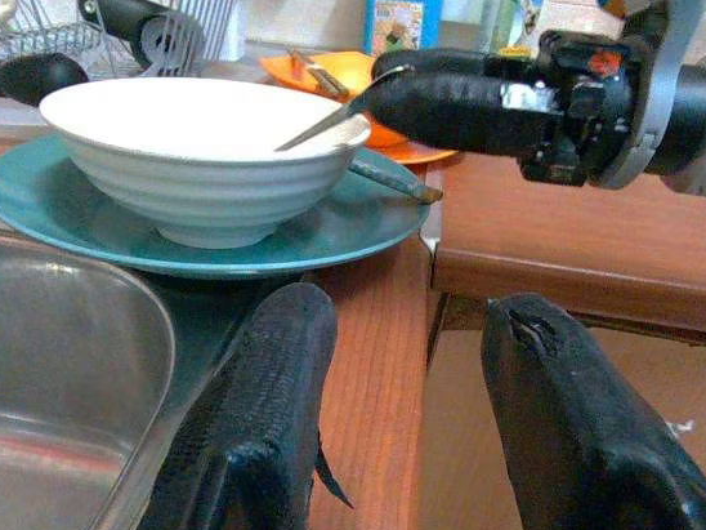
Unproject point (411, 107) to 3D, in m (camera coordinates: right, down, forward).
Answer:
(0.024, -0.064, 0.213)

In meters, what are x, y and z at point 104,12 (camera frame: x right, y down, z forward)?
(-0.284, -0.289, 0.600)

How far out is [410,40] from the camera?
0.68 metres

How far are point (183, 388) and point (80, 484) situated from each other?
0.19 m

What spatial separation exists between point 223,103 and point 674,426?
0.42 metres

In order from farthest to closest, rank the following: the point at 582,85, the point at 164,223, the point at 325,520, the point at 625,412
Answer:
the point at 164,223
the point at 582,85
the point at 325,520
the point at 625,412

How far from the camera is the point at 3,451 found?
13.55 inches

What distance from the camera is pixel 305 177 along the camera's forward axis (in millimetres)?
234

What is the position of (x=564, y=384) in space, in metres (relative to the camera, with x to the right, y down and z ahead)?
(0.029, 0.016, 0.070)

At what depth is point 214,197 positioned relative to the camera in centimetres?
21.9

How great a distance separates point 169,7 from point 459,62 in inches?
19.83

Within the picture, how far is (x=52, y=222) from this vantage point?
237 millimetres

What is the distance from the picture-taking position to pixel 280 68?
48.6cm

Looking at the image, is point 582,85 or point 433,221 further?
point 433,221

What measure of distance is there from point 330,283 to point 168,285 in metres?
0.08

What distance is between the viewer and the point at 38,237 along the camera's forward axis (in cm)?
20.4

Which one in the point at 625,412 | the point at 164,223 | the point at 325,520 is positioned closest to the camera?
the point at 625,412

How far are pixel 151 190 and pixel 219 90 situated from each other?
0.14 metres

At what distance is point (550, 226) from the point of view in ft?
1.25

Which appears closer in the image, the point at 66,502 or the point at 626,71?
the point at 626,71

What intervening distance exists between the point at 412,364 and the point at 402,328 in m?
0.03

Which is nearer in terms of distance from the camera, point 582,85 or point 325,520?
point 325,520

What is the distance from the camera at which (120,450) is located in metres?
0.33
